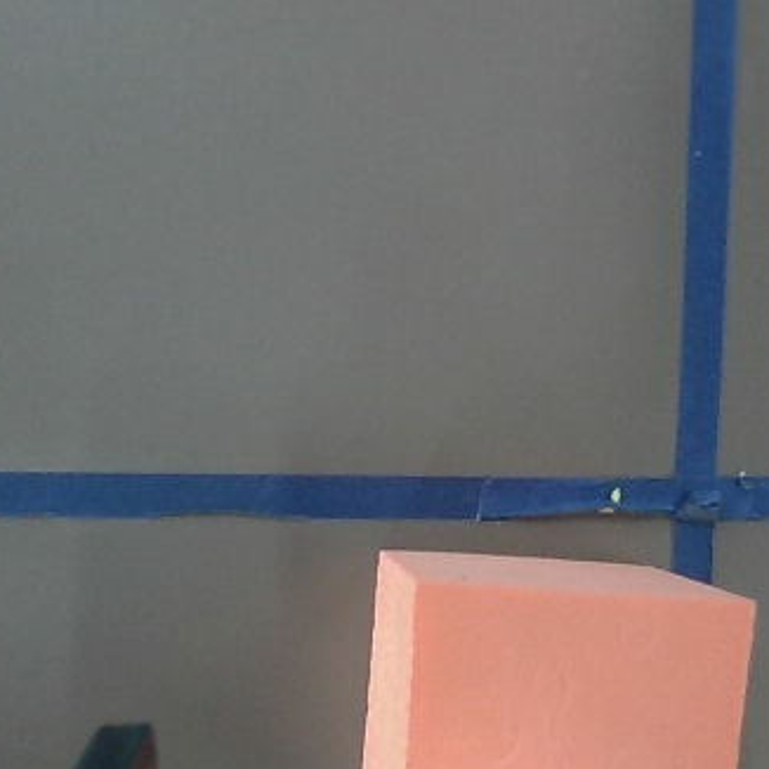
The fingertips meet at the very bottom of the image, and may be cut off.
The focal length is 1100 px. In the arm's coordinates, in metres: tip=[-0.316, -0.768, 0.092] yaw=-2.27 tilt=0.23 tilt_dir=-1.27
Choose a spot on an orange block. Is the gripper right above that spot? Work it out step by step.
Orange block: at (557, 708)
Where the gripper would land: (454, 710)
Offset right in the image ≈ 0.018 m
Offset up in the image ≈ -0.001 m
Image right, in the arm's axes = (cos(yaw), sin(yaw)) = (cos(-2.27), sin(-2.27)) = (-0.644, -0.765)
Image up, in the arm's axes = (-sin(yaw), cos(yaw)) = (0.765, -0.644)
Move = offset right · image right + offset up · image up = 0.018 · (-0.644, -0.765) + (-0.001) · (0.765, -0.644) = (-0.012, -0.013) m
New position = tip + move = (-0.316, -0.768) + (-0.012, -0.013) = (-0.328, -0.781) m
Length of the move = √((-0.012)² + (-0.013)²) = 0.018 m
Lined up (within 0.02 m)? 0.018 < 0.02, so yes
